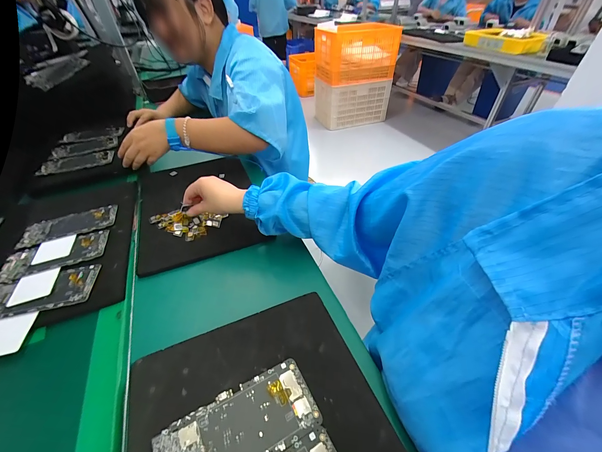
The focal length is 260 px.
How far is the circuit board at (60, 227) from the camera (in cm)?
50.7
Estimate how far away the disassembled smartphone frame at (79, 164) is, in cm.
65.1
